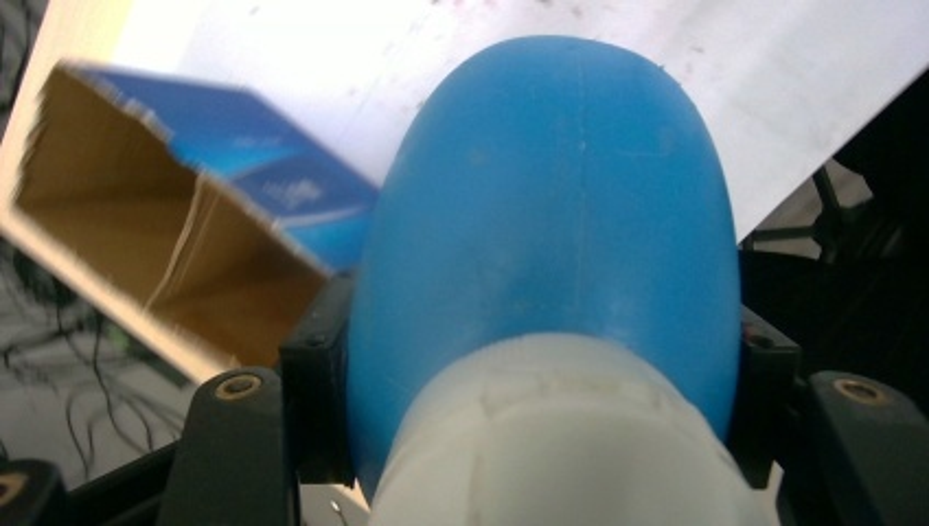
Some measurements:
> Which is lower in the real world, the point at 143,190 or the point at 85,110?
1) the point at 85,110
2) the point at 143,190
2
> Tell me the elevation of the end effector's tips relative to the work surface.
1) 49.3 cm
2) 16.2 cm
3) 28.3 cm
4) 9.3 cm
3
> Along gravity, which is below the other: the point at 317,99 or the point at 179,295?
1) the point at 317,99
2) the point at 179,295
1
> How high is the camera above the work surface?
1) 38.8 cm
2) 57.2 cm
1
